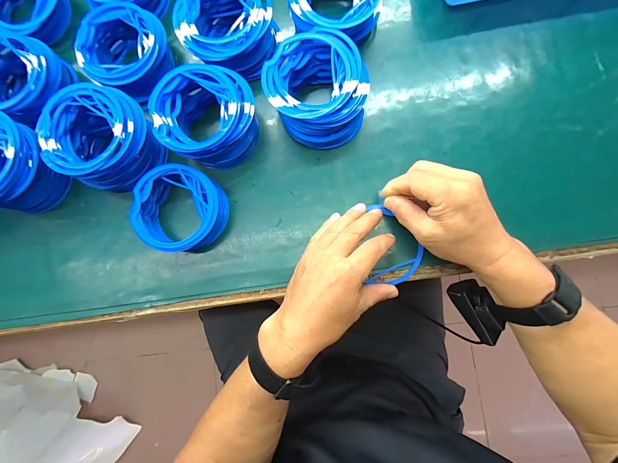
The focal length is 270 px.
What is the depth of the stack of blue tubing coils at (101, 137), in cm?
31.5
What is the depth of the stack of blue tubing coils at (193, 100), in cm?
31.8
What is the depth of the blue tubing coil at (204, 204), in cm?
31.6
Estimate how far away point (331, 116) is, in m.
0.28
